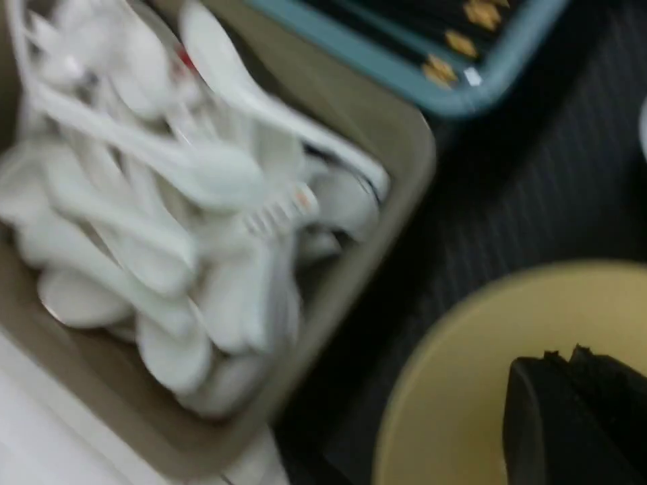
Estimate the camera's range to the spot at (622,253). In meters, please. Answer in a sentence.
In this image, the depth of the spot at (622,253) is roughly 0.379 m.
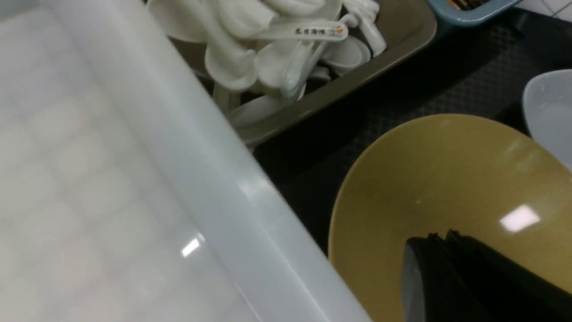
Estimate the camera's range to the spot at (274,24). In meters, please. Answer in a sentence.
In this image, the depth of the spot at (274,24) is roughly 0.362 m.
